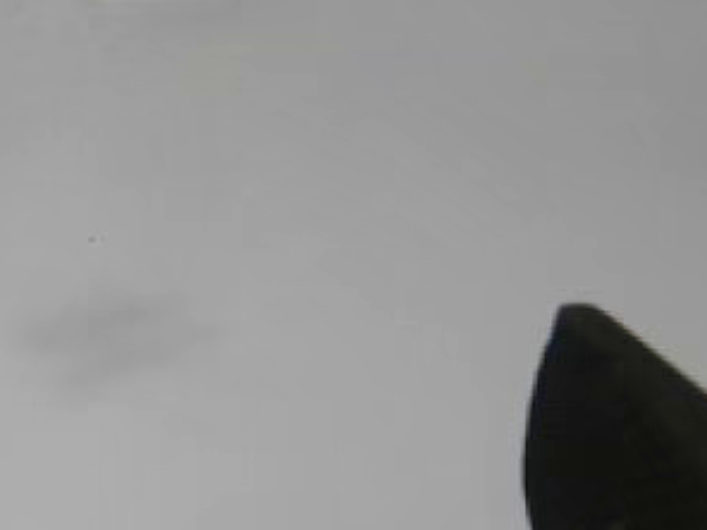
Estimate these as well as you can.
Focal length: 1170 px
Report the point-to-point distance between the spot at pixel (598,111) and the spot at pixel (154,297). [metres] 0.172
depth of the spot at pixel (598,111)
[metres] 0.425
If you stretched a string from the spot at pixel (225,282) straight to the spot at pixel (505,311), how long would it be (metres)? 0.090
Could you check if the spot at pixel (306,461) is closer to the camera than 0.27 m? no
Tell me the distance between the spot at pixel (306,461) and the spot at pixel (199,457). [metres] 0.032
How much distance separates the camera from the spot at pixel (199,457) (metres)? 0.352
